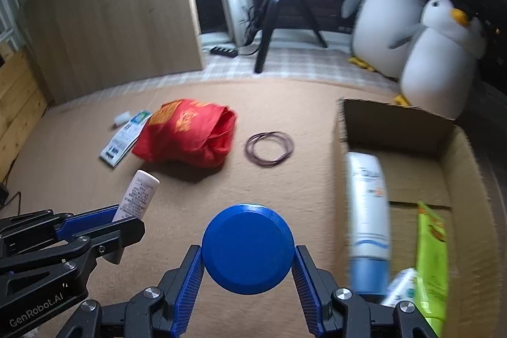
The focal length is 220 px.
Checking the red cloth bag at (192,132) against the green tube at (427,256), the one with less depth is the green tube.
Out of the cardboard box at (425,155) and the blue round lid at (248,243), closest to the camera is the blue round lid.
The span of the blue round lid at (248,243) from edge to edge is 5 centimetres.
